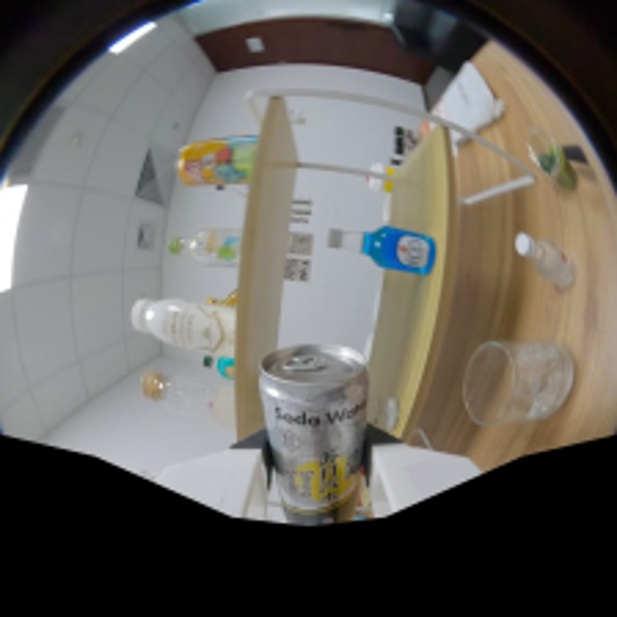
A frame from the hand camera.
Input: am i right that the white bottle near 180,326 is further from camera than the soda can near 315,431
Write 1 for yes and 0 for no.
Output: 1
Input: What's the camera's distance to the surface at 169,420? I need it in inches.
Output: Roughly 51 inches.
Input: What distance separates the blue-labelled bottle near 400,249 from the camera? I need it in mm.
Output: Roughly 194 millimeters.
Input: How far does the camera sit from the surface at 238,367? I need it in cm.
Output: Roughly 20 centimeters.
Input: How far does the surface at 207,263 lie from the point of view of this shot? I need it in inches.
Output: Roughly 9 inches.
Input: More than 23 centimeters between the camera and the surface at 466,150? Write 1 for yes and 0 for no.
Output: 1
